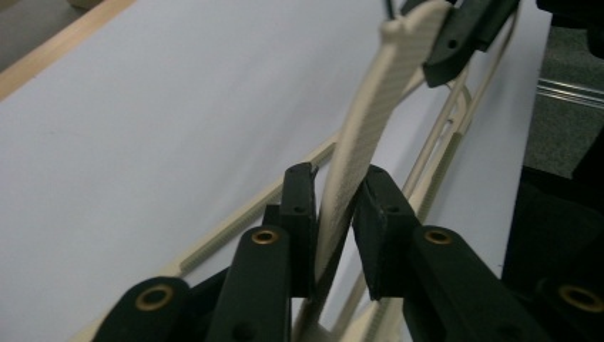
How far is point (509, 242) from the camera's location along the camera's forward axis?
0.29m

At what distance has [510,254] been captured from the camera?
0.28m

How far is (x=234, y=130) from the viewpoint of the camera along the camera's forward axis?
282mm

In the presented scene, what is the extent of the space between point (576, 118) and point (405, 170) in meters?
1.13

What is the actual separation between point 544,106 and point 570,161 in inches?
9.04

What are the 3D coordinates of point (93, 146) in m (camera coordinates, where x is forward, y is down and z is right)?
(0.289, -0.024, -0.197)

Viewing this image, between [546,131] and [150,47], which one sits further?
[546,131]

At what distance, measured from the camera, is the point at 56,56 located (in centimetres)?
40.6

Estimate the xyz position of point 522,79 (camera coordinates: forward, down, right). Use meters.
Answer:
(0.281, -0.084, 0.201)

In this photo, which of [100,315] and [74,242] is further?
[74,242]

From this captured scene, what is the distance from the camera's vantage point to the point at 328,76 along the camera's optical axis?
308 mm

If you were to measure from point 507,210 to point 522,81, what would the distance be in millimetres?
137

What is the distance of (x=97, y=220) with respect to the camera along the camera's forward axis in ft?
0.80

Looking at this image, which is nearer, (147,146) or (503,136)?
(503,136)

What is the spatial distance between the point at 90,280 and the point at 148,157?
10.7 cm

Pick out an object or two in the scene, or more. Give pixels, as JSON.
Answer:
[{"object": "cream hanger", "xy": [349, 171]}]

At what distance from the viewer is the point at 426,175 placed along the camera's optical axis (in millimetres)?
233

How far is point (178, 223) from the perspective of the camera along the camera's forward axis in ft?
0.78
